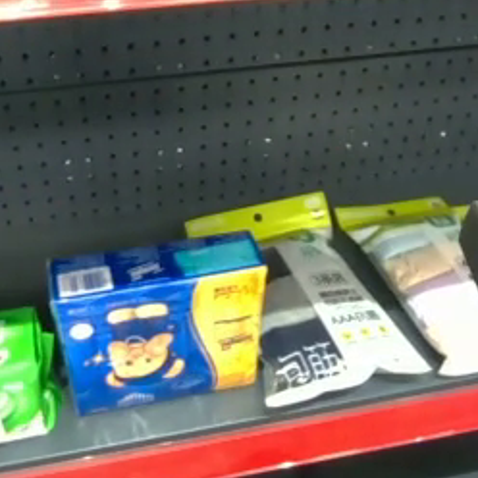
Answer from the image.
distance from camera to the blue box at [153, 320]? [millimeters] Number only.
478

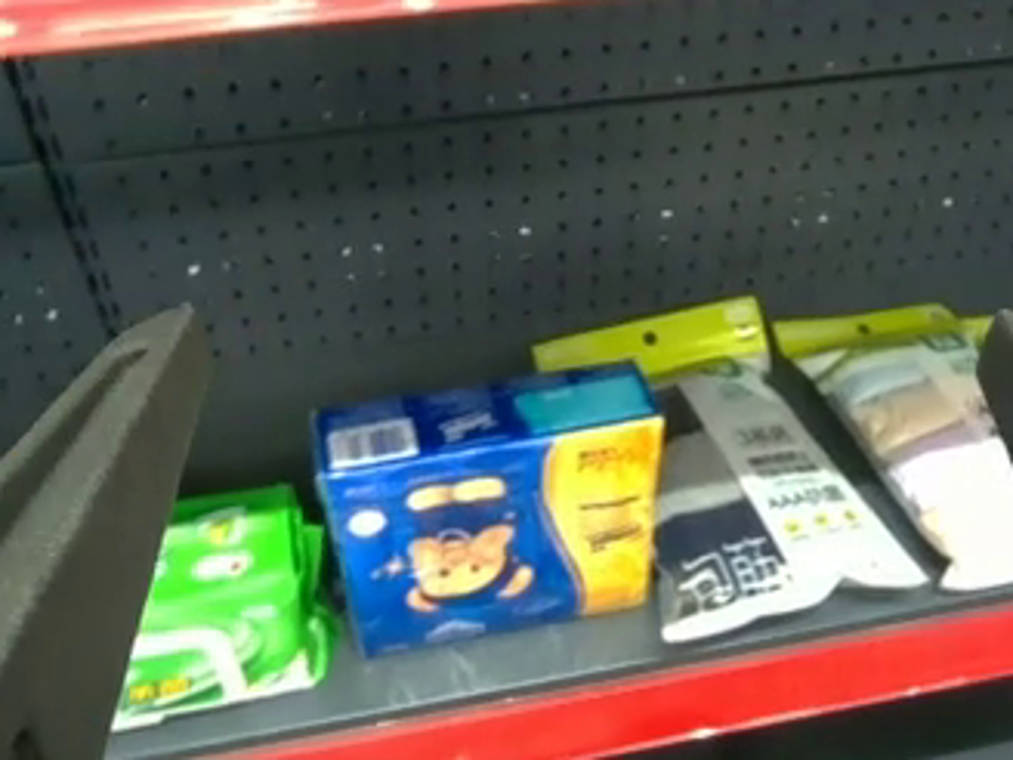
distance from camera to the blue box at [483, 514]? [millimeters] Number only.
482

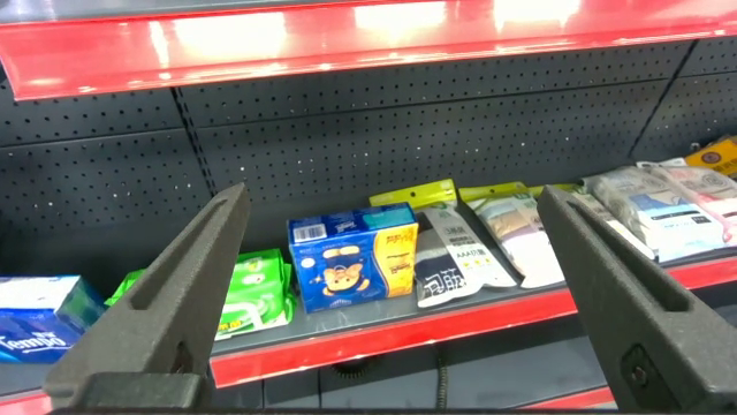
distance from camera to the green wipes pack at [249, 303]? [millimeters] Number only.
463

